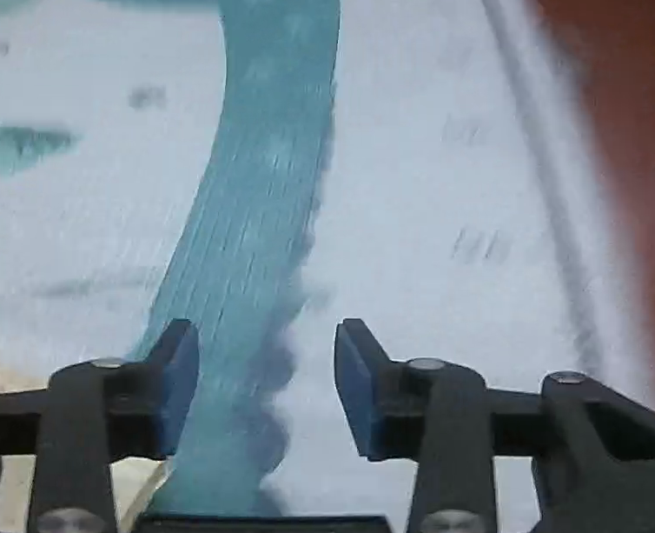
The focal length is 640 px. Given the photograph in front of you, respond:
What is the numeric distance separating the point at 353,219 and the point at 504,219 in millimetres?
76

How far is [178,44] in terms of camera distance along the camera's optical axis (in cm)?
42.1

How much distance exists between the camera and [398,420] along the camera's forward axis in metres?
0.094

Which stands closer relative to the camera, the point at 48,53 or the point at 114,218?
the point at 114,218

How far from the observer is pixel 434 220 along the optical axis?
31.0 cm

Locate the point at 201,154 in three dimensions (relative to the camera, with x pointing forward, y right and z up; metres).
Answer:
(0.335, -0.066, 0.059)

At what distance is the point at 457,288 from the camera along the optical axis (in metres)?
0.280

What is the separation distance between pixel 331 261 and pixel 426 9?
29.3 cm

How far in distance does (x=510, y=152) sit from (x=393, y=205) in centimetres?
8.7

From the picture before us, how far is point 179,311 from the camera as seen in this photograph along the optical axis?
26.1 centimetres

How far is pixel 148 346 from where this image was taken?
24.8cm

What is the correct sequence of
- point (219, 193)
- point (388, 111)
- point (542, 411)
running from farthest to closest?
point (388, 111) → point (219, 193) → point (542, 411)

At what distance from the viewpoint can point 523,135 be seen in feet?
1.199

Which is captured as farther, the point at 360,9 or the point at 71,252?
the point at 360,9

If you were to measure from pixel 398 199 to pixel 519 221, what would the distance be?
0.062 m

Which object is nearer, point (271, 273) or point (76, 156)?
point (271, 273)

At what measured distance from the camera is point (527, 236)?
0.305 meters

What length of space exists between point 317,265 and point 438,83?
181 millimetres

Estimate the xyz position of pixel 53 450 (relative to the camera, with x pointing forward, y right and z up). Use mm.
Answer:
(70, -32, -23)

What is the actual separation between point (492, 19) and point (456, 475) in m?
0.479

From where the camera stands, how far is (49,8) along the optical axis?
45.8cm

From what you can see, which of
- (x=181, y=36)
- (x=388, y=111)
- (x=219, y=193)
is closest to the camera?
(x=219, y=193)

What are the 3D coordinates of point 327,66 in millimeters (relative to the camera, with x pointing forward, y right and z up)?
(410, 1, 130)
